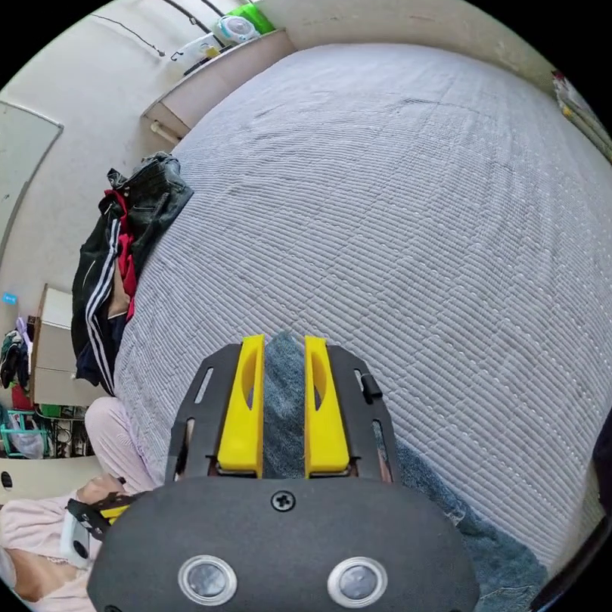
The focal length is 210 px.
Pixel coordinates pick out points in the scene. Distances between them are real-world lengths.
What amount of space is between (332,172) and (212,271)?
27.8 centimetres

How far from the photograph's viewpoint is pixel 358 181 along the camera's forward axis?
1.029 feet

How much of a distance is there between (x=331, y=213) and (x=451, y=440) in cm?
33.8

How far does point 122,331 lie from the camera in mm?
422

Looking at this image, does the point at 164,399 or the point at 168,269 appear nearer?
the point at 164,399

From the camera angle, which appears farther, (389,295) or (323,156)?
(323,156)

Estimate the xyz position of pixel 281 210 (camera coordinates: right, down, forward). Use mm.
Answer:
(-39, -165, 348)

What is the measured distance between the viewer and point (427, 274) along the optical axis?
23.8 centimetres

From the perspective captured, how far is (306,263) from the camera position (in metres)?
0.30

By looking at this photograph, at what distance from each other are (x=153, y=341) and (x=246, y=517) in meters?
0.45

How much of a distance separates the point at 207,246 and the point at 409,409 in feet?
1.42

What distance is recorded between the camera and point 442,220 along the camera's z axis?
0.25 m

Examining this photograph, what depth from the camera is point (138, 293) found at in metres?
0.45

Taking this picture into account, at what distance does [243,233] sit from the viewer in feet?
1.19

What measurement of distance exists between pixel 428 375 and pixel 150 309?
540 mm

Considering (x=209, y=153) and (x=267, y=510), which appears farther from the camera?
(x=209, y=153)

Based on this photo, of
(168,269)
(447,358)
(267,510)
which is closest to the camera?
(267,510)

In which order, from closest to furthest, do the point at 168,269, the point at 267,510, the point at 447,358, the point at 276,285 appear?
the point at 267,510 → the point at 447,358 → the point at 276,285 → the point at 168,269

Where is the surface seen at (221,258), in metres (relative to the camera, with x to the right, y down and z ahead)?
(-0.152, -0.090, 0.363)

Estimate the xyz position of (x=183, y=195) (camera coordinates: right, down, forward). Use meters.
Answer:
(-0.327, -0.317, 0.487)

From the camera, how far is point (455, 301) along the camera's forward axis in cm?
21.8

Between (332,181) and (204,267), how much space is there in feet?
0.91

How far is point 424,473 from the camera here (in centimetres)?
15.6
